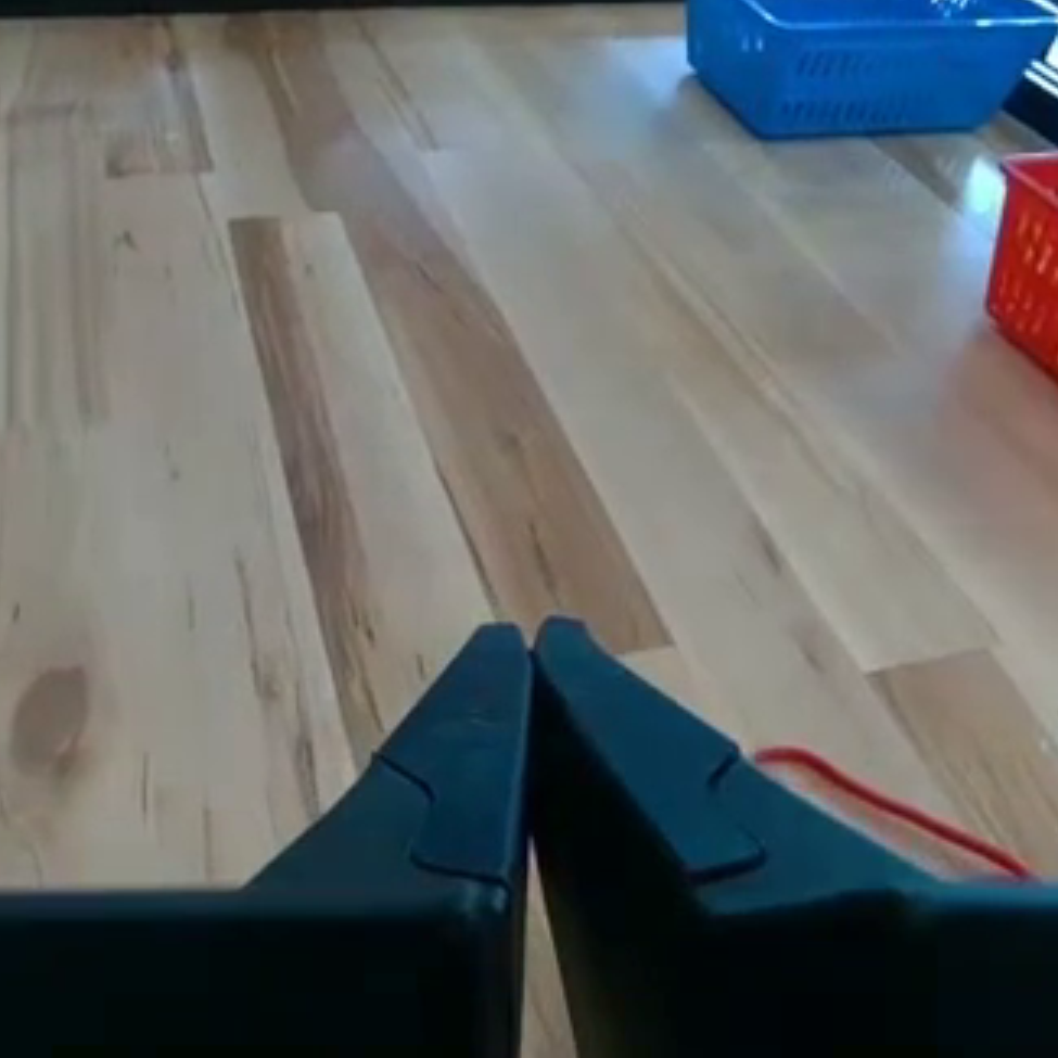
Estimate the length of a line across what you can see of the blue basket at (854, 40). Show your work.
Physical size ≈ 16.5 cm
Opposite edges: (688, 39), (1053, 39)
Size in the image = 1053 − 688 = 365 px
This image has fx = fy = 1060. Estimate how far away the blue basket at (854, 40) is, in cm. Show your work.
Distance from the camera = focal length × physical size / size in the image = 1060 × 16.5 / 365 = 47.9 cm
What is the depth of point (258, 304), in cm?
37.0
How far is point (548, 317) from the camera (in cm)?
37.6
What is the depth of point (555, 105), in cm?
51.1
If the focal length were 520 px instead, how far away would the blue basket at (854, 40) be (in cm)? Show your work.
Distance from the camera = focal length × physical size / size in the image = 520 × 16.5 / 365 = 23.5 cm
